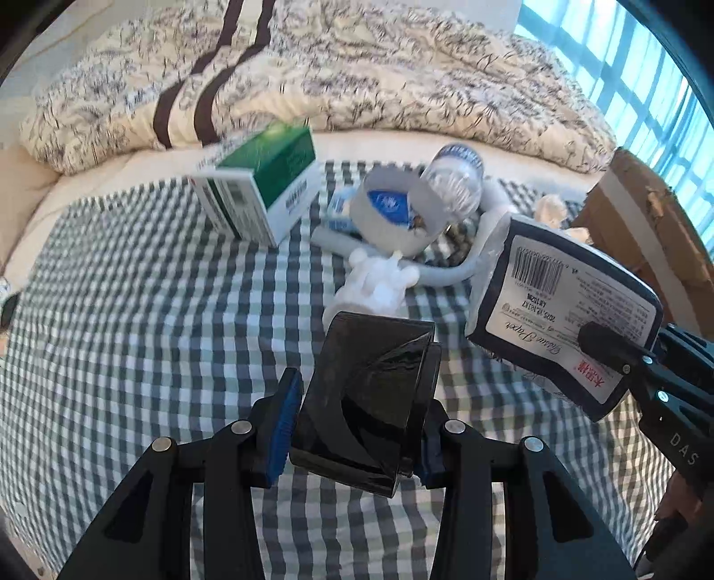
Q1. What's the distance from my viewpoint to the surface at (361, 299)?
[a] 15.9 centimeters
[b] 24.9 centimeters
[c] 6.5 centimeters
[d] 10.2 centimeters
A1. [a] 15.9 centimeters

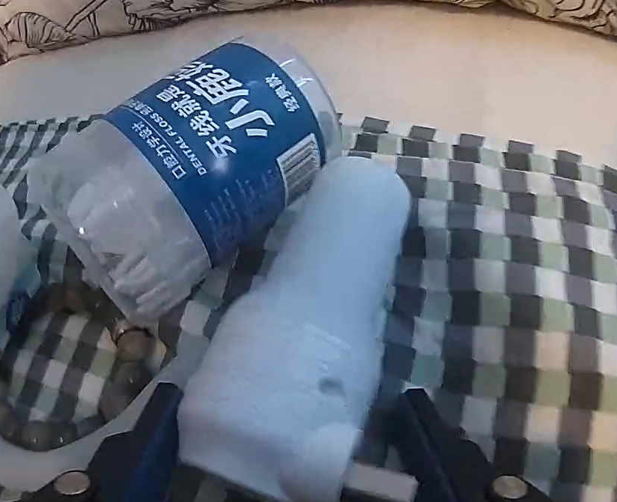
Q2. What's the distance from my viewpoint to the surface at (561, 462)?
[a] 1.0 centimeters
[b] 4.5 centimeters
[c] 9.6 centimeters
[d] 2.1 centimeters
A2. [c] 9.6 centimeters

